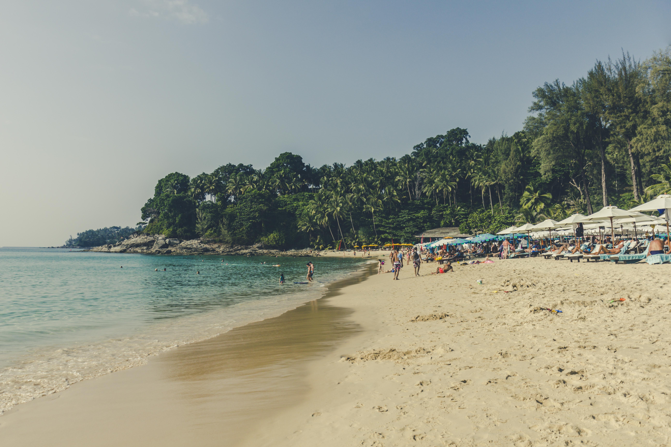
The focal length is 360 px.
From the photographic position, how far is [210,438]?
402 centimetres

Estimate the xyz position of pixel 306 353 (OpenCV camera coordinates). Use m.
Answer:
(-0.58, 2.60, 7.20)

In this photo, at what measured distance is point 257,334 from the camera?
9.53 metres

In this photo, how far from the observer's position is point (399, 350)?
653 cm

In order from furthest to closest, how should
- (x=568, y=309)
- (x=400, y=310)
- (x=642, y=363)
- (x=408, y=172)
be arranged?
(x=408, y=172)
(x=400, y=310)
(x=568, y=309)
(x=642, y=363)

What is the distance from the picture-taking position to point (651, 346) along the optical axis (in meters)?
5.11

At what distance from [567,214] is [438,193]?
103 feet

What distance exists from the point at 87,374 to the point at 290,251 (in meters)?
70.8

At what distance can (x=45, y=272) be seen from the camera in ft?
132

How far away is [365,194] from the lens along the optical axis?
73.7 m

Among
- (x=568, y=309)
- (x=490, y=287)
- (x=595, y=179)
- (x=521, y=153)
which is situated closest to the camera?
(x=568, y=309)

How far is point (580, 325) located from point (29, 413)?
9013 mm

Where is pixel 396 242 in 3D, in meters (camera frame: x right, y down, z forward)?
(11.55, 3.65, 68.25)

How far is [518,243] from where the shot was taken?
122ft

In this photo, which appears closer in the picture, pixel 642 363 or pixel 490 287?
pixel 642 363

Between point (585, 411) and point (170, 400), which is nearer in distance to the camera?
point (585, 411)

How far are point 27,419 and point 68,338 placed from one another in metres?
6.34

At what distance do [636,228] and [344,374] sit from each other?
99.5 feet

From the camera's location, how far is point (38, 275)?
119ft

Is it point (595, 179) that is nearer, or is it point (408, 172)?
point (595, 179)

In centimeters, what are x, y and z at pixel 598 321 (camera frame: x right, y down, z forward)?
(493, 184, 677)

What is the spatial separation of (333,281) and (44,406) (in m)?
20.2

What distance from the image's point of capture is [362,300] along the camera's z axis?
48.8 ft
